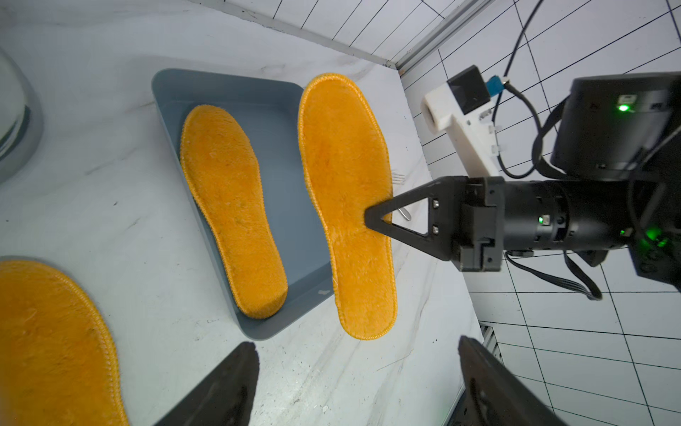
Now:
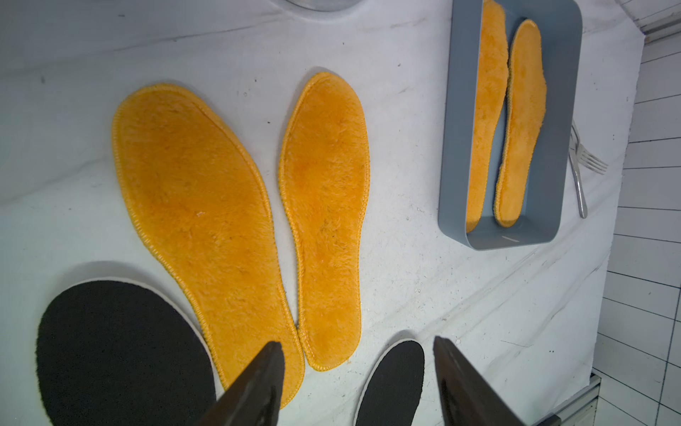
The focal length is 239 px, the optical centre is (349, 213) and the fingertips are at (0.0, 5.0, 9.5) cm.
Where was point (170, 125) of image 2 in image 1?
out of view
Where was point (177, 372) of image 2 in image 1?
out of view
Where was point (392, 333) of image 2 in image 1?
out of view
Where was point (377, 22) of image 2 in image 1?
[64, 176]
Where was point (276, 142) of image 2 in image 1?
out of view
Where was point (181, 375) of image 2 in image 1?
out of view
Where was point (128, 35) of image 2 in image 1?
out of view
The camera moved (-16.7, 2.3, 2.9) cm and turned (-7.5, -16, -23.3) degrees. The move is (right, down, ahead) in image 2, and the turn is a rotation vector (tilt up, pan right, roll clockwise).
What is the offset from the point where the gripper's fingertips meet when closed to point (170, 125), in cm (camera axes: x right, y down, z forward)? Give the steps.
In image 1: out of view, so can't triangulate
Depth ~ 14.8 cm
Right of the camera ~ -11.1 cm
Down from the camera ~ -5.1 cm
Offset = (right, down, depth) - fingertips = (-11.1, -5.1, 14.8) - (0.0, 5.0, 9.5) = (-11.1, -10.1, 5.3) cm
Between the fingers? no
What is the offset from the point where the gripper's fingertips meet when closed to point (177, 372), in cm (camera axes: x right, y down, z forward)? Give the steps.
In image 1: out of view, so can't triangulate
Depth ~ 16.3 cm
Right of the camera ~ -11.8 cm
Down from the camera ~ 10.2 cm
Offset = (right, down, depth) - fingertips = (-11.8, 10.2, 16.3) - (0.0, 5.0, 9.5) = (-11.8, 5.2, 6.8) cm
Between the fingers? no
